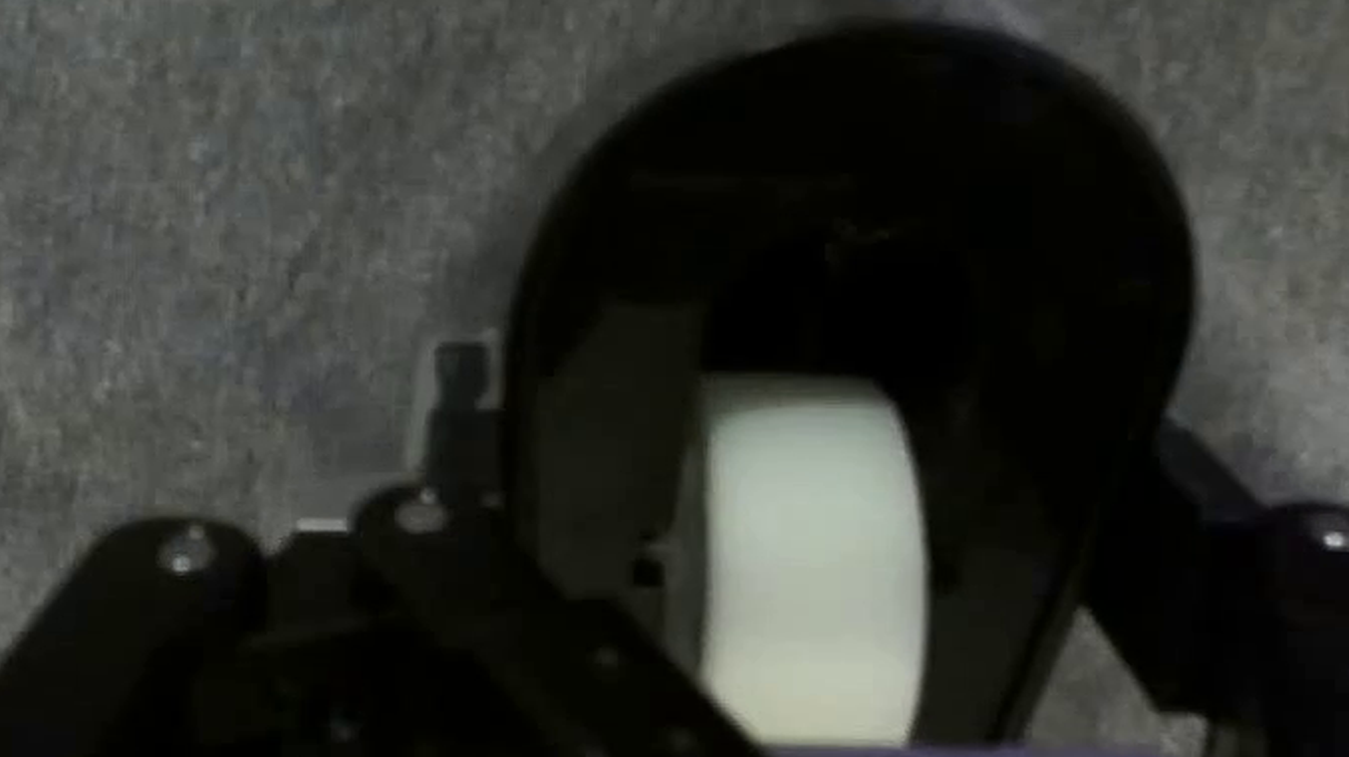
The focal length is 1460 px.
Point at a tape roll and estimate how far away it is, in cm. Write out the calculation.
Location: (802, 461)
Opposite edges: (702, 560), (925, 560)
Span in the image = 925 - 702 = 223 px
Physical span ≈ 2.3 cm
Distance from the camera = focal length × physical span / span in the image = 1460 × 2.3 / 223 = 15.1 cm
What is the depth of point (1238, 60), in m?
0.206
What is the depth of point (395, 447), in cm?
22.0
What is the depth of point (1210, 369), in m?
0.215
